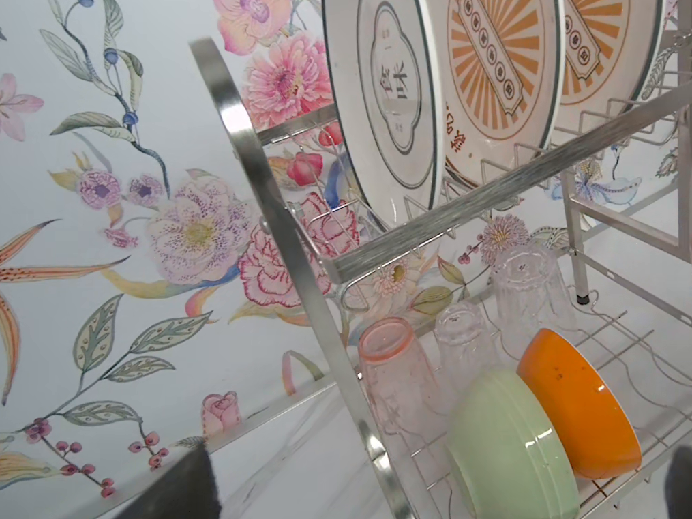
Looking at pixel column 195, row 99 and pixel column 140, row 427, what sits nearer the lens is pixel column 195, row 99.
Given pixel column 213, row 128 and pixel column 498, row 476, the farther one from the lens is pixel column 213, row 128.
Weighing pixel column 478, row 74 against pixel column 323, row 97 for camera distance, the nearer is pixel column 478, row 74.
